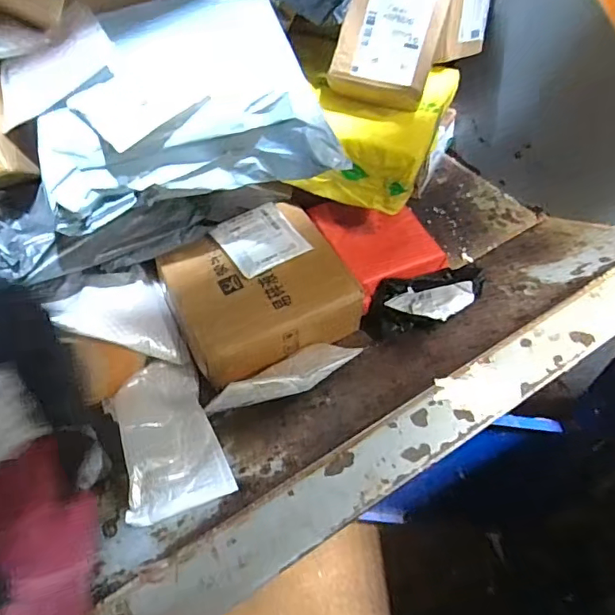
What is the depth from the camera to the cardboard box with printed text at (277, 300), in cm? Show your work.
Edge pixels: (179, 329), (340, 257)
Physical span parallel to the image plane ≈ 25.7 cm
Apparent span = √((340 - 179)² + (329 - 257)²) = 176 px
Focal length ≈ 510 px
Distance = focal length · physical span / apparent span = 510 · 25.7 / 176 = 74.5 cm
